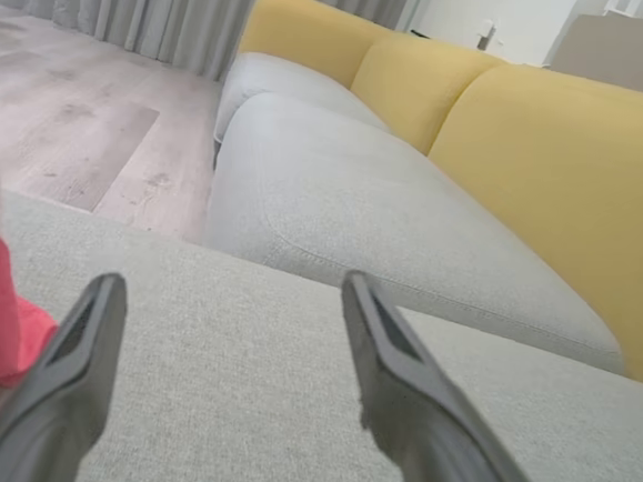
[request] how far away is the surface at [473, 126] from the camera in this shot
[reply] Approximately 157.0 centimetres.
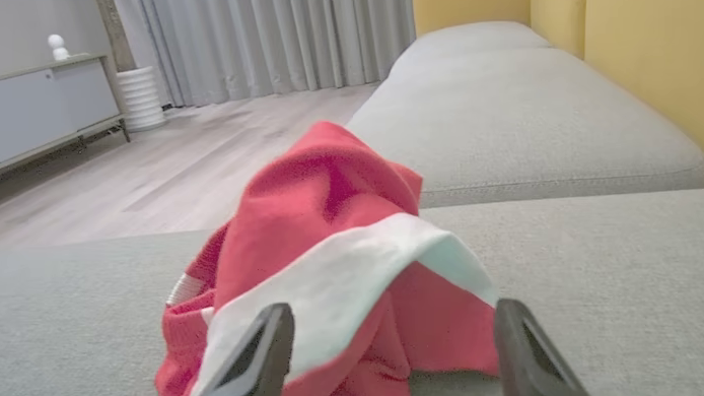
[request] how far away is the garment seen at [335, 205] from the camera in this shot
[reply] Approximately 19.8 centimetres.
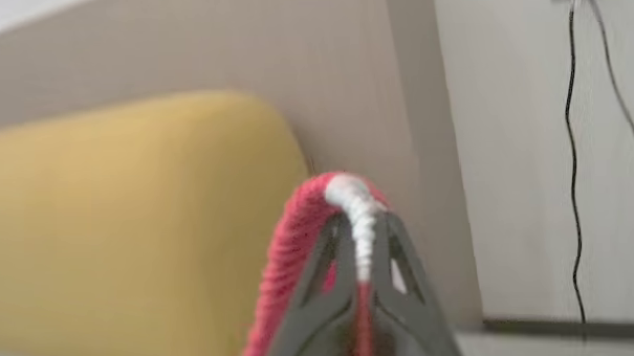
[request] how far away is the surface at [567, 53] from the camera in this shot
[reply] Approximately 89.2 centimetres.
